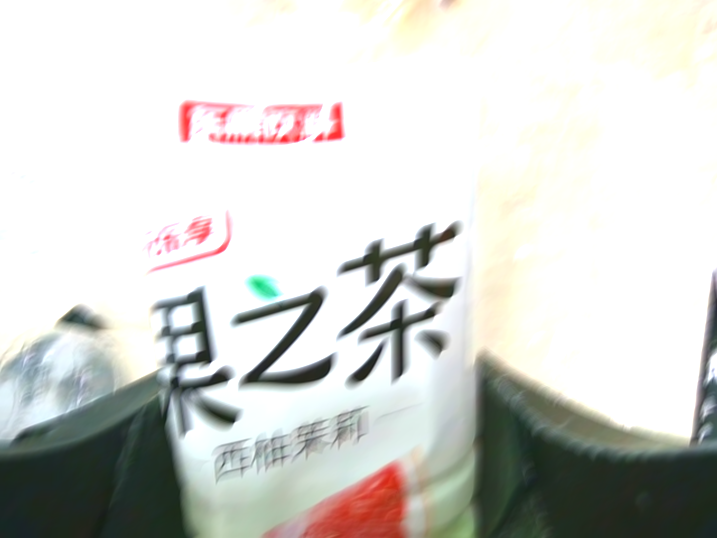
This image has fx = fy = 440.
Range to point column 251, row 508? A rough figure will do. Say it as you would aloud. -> Eight centimetres.
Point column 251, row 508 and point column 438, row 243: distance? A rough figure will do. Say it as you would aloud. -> Six centimetres.
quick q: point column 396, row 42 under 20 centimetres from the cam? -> Yes.
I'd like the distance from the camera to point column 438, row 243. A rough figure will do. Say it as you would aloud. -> Eight centimetres.
